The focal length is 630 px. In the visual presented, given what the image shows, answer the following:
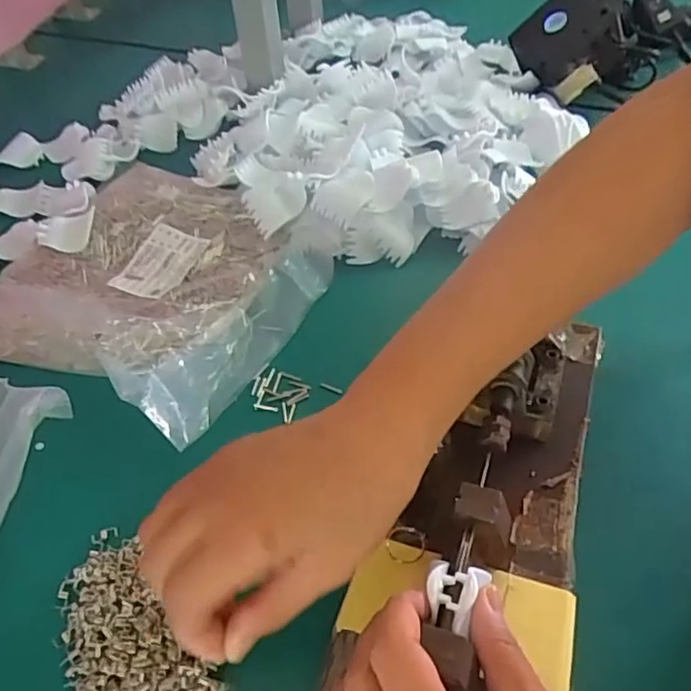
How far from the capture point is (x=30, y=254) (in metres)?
0.488

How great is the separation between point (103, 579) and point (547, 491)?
9.44 inches

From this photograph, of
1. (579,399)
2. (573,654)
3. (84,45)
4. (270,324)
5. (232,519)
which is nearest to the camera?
(232,519)

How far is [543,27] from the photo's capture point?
1.997ft

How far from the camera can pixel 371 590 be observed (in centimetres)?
30.2

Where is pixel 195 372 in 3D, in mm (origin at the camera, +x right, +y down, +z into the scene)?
(-96, 18, 405)

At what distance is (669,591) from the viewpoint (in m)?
0.301

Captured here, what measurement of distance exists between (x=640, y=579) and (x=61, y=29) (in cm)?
83.1

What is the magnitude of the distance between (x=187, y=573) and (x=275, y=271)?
0.255 metres

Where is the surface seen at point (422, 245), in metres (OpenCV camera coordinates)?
(0.058, -0.075, 0.486)

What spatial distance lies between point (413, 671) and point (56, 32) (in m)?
0.820

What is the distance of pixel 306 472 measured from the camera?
25.3 centimetres

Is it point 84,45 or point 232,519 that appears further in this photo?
point 84,45

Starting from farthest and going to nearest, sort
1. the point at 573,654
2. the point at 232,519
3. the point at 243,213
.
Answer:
the point at 243,213 > the point at 573,654 > the point at 232,519

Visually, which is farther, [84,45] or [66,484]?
[84,45]

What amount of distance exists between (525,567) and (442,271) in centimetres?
23.5

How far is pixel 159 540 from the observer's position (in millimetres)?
261

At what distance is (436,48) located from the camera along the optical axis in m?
0.663

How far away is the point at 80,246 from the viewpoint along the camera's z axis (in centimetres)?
48.9

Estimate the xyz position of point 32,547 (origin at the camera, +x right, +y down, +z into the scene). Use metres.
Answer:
(-0.177, 0.114, 0.350)

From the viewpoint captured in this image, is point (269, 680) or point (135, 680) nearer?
point (135, 680)

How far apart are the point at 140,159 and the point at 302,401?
1.022 ft

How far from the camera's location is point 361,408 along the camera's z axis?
0.897 ft
